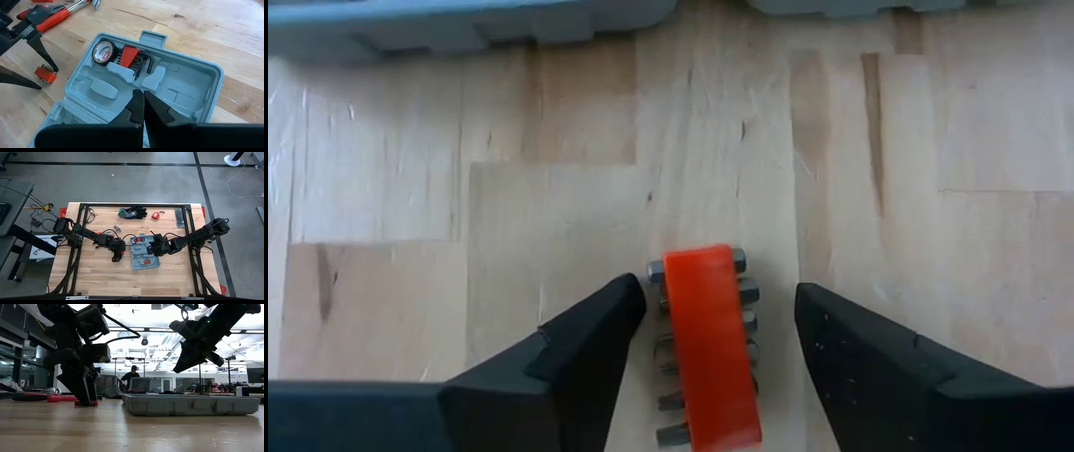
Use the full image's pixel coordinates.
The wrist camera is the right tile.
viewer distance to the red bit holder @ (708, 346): 9.2 centimetres
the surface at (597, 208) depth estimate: 10.6 centimetres
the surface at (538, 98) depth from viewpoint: 10.6 centimetres
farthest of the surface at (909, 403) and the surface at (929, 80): the surface at (929, 80)
